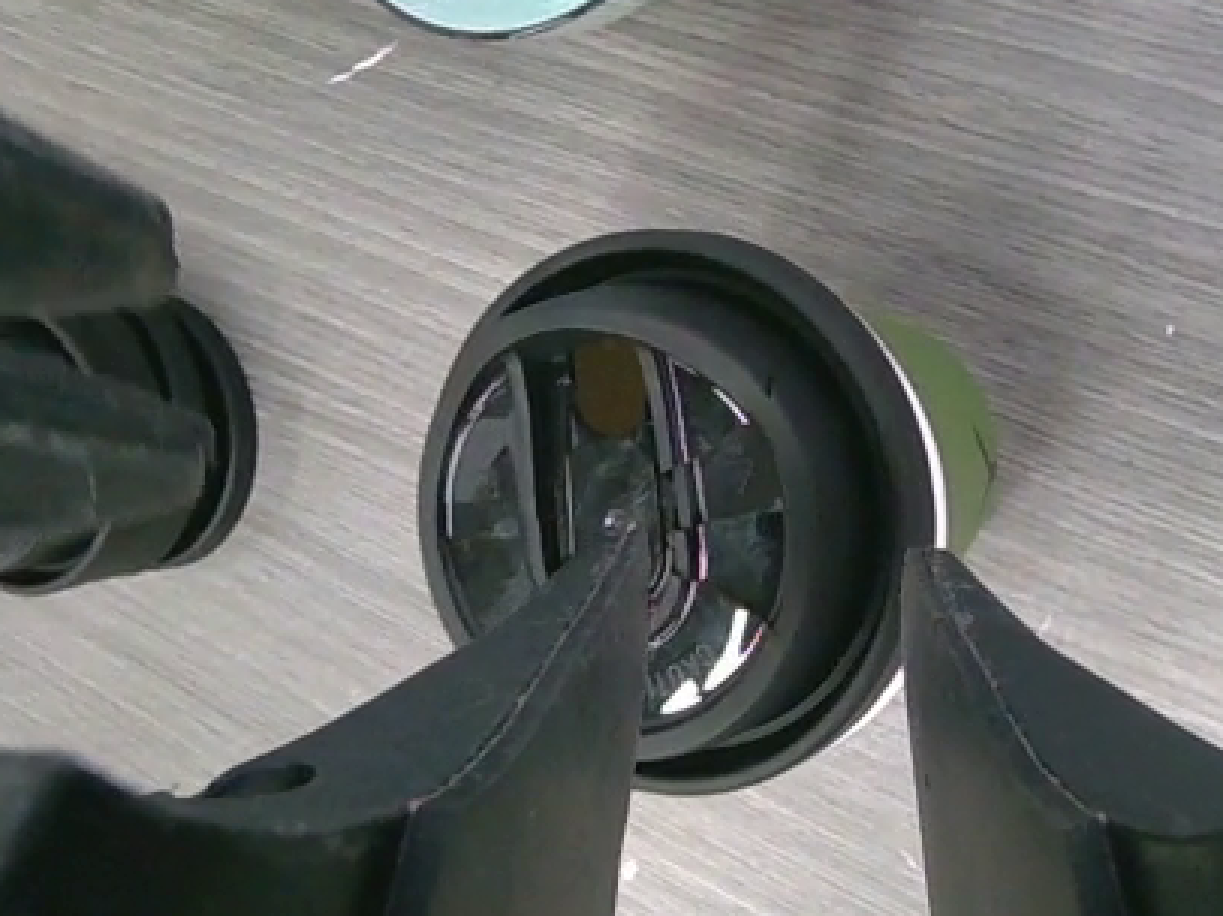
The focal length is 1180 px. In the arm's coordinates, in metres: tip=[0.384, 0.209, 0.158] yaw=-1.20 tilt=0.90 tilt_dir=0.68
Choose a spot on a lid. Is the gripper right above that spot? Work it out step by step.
Lid: at (730, 423)
Spot straight below the gripper: (815, 561)
Error right in the picture ≈ -0.013 m
Error up in the picture ≈ 0.019 m
Picture right, in the arm's axes = (cos(yaw), sin(yaw)) = (cos(-1.20), sin(-1.20)) = (0.362, -0.932)
Picture up, in the arm's axes = (-sin(yaw), cos(yaw)) = (0.932, 0.362)
Move = error right × picture right + error up × picture up = -0.013 × (0.362, -0.932) + 0.019 × (0.932, 0.362) = (0.013, 0.019) m
Goal = tip + move = (0.384, 0.209) + (0.013, 0.019) = (0.397, 0.228) m
Length of the move = √(0.013² + 0.019²) = 0.023 m
Lined up (within 0.02 m)? 0.023 ≥ 0.02, so no
